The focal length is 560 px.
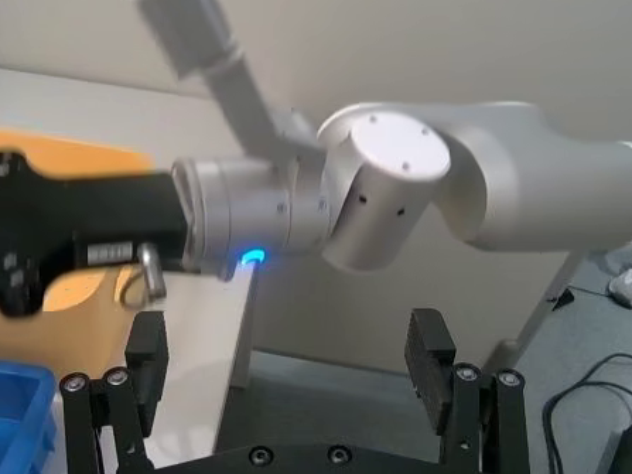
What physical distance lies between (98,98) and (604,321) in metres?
1.757

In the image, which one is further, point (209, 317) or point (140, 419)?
point (209, 317)

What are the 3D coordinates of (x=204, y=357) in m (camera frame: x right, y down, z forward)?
(-0.103, 0.111, 0.502)

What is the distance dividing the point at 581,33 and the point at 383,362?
822 millimetres

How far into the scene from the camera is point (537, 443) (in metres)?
1.474

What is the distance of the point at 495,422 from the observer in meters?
0.144

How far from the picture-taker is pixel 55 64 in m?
0.851

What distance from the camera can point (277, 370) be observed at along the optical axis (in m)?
1.502

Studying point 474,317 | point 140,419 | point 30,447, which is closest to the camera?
point 140,419

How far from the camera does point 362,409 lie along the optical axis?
4.784 ft

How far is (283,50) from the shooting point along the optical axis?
825 mm

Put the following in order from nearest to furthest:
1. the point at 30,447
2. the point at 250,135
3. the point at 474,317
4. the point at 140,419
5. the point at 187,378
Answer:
the point at 140,419 → the point at 250,135 → the point at 30,447 → the point at 187,378 → the point at 474,317

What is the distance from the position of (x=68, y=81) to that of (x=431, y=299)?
2.628ft

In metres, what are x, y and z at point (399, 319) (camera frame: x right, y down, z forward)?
(0.180, 0.181, 1.229)

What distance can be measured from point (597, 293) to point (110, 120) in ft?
5.977

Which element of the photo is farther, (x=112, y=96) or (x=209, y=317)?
(x=112, y=96)

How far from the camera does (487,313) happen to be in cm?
120.2

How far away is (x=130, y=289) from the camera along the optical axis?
19.15 inches

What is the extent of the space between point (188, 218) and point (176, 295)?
308 millimetres

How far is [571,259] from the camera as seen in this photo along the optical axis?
1.111 metres

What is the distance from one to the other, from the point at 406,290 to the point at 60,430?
84.4 cm

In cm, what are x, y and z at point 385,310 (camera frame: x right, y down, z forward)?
(14.7, 16.0, 121.3)

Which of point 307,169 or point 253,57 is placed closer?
point 307,169
